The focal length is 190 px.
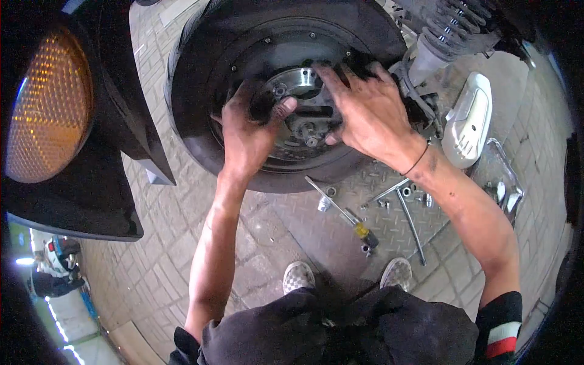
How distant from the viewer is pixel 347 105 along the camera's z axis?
19.8cm

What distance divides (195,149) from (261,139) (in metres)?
0.17

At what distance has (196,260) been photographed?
25.7 cm

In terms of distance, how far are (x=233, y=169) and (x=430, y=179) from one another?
0.783 ft

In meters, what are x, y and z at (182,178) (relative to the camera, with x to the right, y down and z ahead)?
(-0.438, -0.008, 0.645)

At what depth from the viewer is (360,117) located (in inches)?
7.72

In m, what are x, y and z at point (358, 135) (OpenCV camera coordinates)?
(0.080, -0.056, 0.214)

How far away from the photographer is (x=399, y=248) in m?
0.47

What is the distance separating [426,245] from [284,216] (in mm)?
468

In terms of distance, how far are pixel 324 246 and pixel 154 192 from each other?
2.466ft

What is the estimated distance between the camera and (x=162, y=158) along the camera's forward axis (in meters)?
0.26

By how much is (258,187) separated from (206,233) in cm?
20.3

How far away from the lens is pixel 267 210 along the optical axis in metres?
0.57

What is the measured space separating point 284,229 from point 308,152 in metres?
0.29

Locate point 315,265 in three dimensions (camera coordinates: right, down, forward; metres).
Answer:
(0.066, 0.255, 0.519)

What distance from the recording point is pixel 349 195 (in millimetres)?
514

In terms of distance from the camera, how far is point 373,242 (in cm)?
47.1

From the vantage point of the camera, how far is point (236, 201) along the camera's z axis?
0.808 feet
